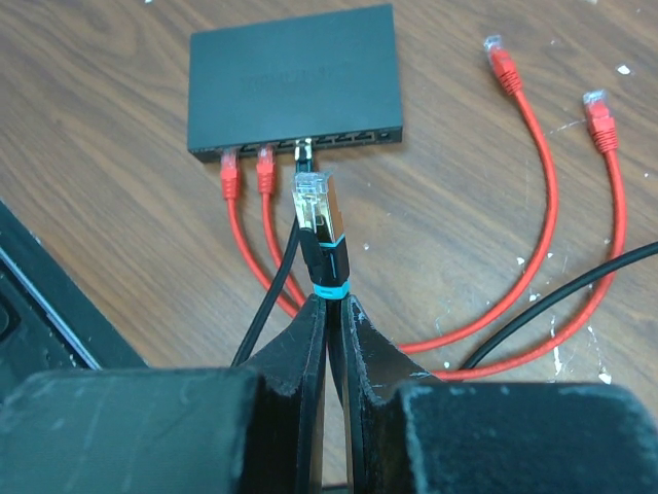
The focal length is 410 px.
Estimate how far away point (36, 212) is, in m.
0.34
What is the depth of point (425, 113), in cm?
30.3
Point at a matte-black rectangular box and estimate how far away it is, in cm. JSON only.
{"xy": [275, 82], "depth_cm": 29.7}
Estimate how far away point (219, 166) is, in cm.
31.9
